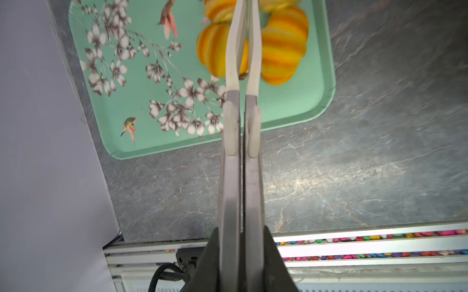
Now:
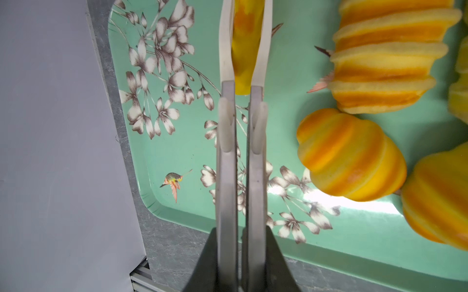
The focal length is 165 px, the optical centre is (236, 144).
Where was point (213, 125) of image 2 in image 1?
[151, 67]
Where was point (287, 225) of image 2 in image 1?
[211, 122]
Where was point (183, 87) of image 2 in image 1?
[128, 47]
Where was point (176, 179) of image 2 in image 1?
[132, 123]
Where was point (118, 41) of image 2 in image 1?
[77, 26]
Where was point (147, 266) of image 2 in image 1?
[120, 240]
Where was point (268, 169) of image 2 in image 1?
[190, 85]
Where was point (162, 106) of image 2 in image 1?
[115, 66]
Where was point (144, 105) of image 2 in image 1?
[101, 70]
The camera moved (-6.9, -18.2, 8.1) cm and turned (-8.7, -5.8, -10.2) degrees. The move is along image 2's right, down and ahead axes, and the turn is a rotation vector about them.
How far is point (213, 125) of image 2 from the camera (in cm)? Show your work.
Same point in image 1: (151, 67)
Lens distortion: small, but non-square pixels can throw off triangulation
Depth by eye ≈ 21.5 cm
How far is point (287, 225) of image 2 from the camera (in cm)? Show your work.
Same point in image 1: (211, 122)
Lens distortion: small, but non-square pixels can throw off triangulation
Depth by eye ≈ 20.9 cm
